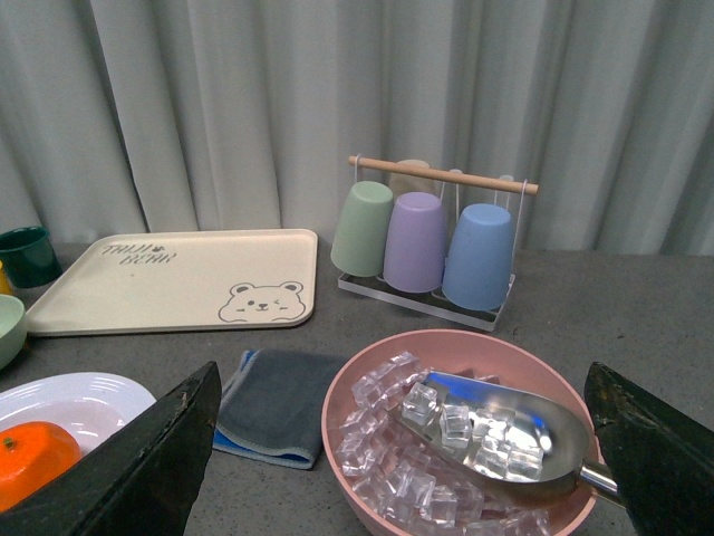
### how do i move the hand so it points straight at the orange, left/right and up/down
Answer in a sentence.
Before approaching the orange, the arm must first move 26.0 centimeters left and 22.4 centimeters down.

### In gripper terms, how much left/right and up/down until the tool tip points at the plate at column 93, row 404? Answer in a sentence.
Aiming the tool tip at the plate at column 93, row 404 without moving forward requires 27.1 centimeters left and 26.2 centimeters down.

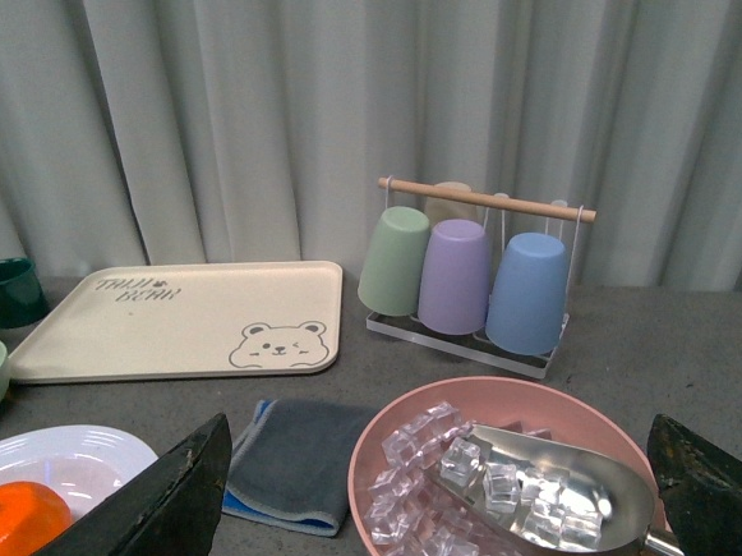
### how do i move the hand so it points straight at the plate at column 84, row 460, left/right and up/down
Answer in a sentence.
Before approaching the plate at column 84, row 460, the arm must first move 27.1 centimeters left and 26.0 centimeters down.

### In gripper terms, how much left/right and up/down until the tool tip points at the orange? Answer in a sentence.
Aiming the tool tip at the orange without moving forward requires 26.0 centimeters left and 22.4 centimeters down.

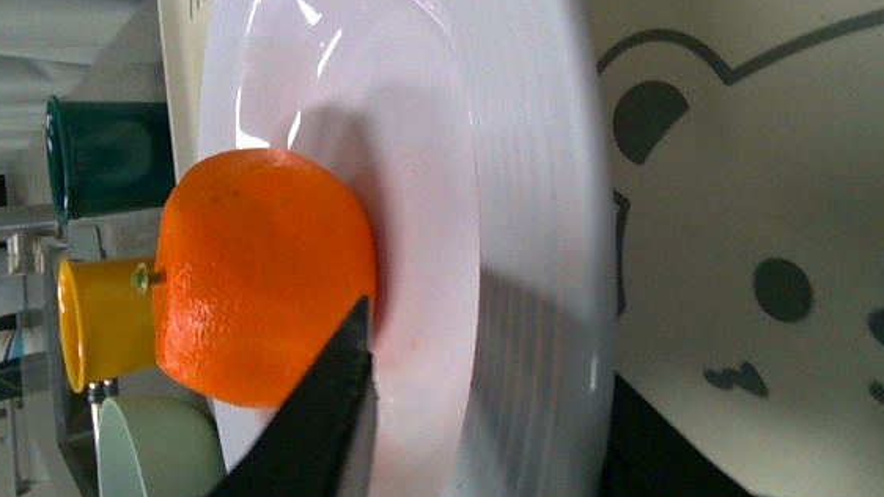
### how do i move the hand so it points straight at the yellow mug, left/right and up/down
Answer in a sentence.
Before approaching the yellow mug, the arm must first move 16.1 centimeters left and 17.4 centimeters down.

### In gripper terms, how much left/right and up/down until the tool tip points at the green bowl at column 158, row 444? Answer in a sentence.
Aiming the tool tip at the green bowl without moving forward requires 11.3 centimeters left and 18.7 centimeters down.

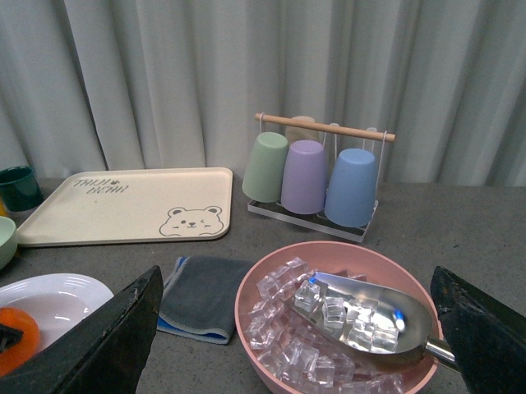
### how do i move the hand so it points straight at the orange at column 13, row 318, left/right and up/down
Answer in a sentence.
Before approaching the orange at column 13, row 318, the arm must first move 28.9 centimeters left and 22.7 centimeters down.

